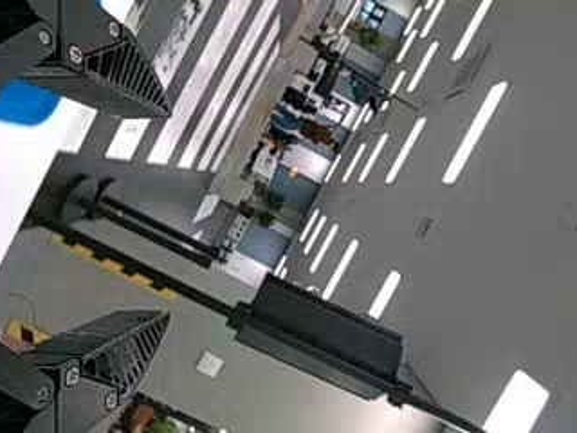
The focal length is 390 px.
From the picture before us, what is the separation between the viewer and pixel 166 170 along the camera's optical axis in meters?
3.812

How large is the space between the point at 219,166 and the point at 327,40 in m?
3.771

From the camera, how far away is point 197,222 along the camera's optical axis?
7.057m

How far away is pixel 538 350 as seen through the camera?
2067mm

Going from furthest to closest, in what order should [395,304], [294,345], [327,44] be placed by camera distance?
[327,44]
[395,304]
[294,345]

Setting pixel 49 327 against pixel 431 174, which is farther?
pixel 431 174

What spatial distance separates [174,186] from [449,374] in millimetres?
3258

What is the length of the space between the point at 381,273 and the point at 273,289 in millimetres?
3474

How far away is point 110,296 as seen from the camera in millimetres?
2329

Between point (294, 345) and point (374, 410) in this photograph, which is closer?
point (294, 345)

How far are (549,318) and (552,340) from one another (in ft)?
0.458

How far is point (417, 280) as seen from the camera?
389.2cm

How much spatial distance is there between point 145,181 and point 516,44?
4.409m

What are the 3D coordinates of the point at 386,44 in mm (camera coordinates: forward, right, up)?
(10543, 2701, 4736)

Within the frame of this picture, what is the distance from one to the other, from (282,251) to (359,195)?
343.5 centimetres

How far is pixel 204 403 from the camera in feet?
7.740

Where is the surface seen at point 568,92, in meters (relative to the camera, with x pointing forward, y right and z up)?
(2.991, 2.240, 0.989)

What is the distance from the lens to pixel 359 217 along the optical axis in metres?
7.504

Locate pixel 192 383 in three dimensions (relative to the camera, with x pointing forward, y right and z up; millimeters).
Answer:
(2356, -575, -1000)

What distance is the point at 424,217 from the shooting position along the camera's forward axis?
4533 mm

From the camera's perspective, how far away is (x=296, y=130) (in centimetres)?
927.0

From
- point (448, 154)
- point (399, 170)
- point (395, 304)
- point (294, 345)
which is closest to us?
point (294, 345)

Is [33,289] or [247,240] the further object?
[247,240]
